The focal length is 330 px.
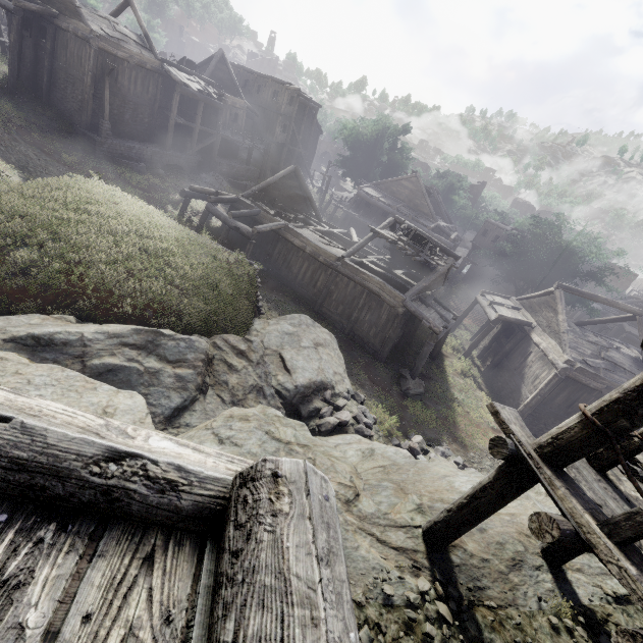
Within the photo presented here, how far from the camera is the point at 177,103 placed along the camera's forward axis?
84.8ft

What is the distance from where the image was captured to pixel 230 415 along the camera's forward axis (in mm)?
6637

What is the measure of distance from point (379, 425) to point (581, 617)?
28.5 feet

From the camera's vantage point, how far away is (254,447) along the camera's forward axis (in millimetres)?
5884

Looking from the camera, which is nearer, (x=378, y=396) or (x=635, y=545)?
(x=635, y=545)

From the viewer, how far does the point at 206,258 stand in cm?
1274

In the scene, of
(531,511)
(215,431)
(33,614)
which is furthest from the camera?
(531,511)

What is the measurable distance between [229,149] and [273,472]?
3959 cm

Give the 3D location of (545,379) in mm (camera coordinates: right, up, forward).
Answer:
(12338, -3207, 18022)

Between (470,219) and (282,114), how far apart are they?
57.4 metres

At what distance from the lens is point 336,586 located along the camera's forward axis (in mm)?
1144

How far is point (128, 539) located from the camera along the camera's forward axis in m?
1.29

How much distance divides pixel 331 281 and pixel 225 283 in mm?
8235

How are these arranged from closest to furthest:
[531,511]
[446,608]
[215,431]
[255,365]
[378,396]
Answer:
1. [446,608]
2. [215,431]
3. [531,511]
4. [255,365]
5. [378,396]

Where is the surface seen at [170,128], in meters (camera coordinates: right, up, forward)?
(-12.26, 15.62, 26.48)

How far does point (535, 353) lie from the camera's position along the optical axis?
19766mm

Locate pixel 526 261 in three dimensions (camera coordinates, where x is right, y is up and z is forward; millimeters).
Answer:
(20700, 6073, 33146)

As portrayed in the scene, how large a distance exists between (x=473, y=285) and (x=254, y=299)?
35337 millimetres

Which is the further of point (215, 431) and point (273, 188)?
point (273, 188)

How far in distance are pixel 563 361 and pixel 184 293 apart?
1898 centimetres

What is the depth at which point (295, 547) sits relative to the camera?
3.81 ft

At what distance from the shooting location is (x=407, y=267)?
2606 cm

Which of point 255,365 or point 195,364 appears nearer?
point 195,364
